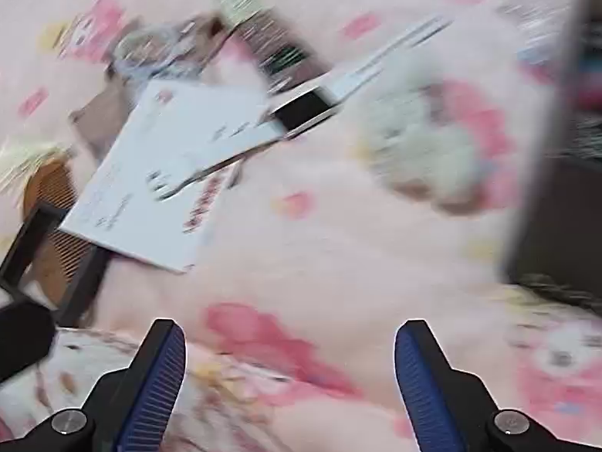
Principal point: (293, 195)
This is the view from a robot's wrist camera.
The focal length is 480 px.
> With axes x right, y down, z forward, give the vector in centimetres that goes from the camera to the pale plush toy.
[7.0, -2.8, 24.5]
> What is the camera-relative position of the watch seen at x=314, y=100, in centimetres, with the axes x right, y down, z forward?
[1.7, -7.1, 31.5]
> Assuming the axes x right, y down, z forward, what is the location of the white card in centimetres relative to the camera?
[-7.7, -6.0, 31.6]
